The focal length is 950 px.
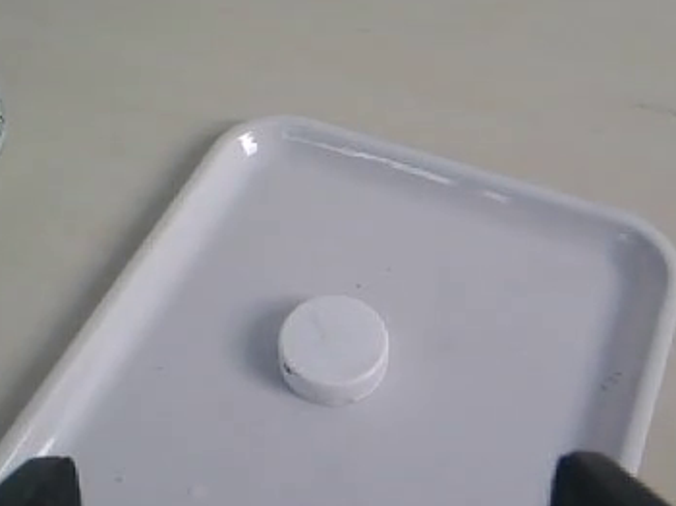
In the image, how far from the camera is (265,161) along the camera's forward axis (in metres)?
0.408

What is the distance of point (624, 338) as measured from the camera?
351 mm

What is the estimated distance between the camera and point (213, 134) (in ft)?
1.379

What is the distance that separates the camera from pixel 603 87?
17.13 inches

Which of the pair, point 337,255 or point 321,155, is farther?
point 321,155

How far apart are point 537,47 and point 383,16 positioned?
7.6cm

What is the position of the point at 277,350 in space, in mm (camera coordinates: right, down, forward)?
(-23, 36, 351)

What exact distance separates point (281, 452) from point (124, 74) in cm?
20.9

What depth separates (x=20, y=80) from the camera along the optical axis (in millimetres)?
444

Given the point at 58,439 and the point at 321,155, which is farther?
the point at 321,155

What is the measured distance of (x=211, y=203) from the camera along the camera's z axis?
0.390 meters

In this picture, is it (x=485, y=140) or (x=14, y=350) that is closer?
(x=14, y=350)

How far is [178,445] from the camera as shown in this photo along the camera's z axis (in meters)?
0.328

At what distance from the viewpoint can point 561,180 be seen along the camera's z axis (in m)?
0.401

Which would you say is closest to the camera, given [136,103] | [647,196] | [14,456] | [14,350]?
[14,456]

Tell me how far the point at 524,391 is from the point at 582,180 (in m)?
0.106

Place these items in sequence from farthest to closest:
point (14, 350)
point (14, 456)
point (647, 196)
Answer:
1. point (647, 196)
2. point (14, 350)
3. point (14, 456)

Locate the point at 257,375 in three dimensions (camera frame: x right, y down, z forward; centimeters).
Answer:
(-2.9, 4.5, 34.5)

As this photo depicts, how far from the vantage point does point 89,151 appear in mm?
415

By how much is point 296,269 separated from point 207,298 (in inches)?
1.44

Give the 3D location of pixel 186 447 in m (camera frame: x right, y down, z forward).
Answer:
(-0.053, 0.067, 0.328)

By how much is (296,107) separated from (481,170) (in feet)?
0.302

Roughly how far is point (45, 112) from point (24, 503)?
0.358 meters
